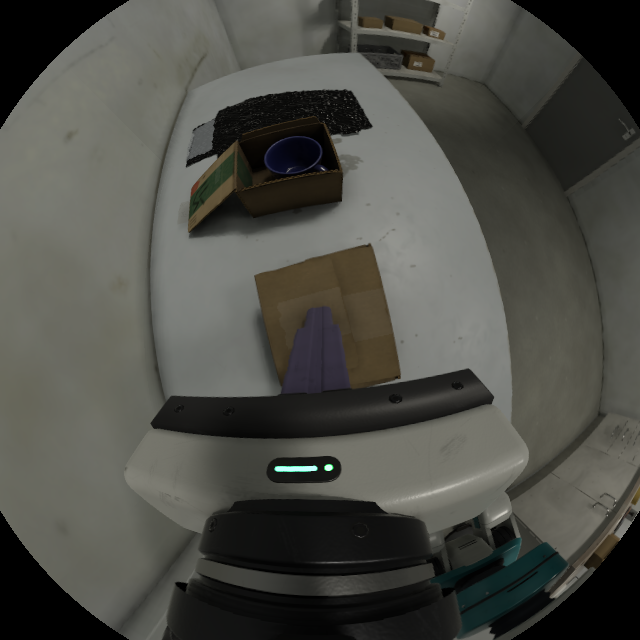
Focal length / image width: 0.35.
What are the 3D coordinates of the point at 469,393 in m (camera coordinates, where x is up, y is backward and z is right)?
(-0.025, -0.062, 0.051)

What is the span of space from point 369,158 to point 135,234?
1.443 feet

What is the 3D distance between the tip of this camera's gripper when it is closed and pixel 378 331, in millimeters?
58

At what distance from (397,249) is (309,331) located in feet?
0.723

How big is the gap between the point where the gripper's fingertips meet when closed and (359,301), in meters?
0.042

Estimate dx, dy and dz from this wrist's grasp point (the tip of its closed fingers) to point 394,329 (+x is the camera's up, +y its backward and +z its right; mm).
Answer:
(-14, -87, 102)

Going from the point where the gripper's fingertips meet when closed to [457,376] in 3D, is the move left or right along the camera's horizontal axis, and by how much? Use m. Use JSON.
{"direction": "right", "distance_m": 0.051}

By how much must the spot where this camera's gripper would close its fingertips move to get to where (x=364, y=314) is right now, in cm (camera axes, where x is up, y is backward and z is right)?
(0.4, -0.6, 4.3)

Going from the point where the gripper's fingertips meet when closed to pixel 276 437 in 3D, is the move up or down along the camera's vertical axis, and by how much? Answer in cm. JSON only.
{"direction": "down", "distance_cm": 3.7}

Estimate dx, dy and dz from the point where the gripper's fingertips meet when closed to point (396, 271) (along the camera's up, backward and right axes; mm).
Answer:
(68, -92, 108)

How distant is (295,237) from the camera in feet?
1.026

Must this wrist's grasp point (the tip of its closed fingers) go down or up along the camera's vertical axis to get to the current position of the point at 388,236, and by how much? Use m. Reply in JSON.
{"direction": "up", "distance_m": 0.122}

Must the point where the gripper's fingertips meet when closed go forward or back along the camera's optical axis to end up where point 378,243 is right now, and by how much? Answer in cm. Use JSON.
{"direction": "forward", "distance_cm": 9.6}

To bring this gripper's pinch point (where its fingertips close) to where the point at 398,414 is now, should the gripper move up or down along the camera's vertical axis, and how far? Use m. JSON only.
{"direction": "down", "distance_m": 0.030}

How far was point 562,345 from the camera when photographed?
863 millimetres

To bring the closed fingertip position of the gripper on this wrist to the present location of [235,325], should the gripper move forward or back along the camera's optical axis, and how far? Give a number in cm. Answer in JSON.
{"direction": "forward", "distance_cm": 10.2}

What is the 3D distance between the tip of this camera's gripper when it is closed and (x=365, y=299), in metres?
0.048

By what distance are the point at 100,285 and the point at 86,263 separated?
0.041 meters

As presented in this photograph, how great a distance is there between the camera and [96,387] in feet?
0.585

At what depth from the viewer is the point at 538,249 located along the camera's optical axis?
915 mm
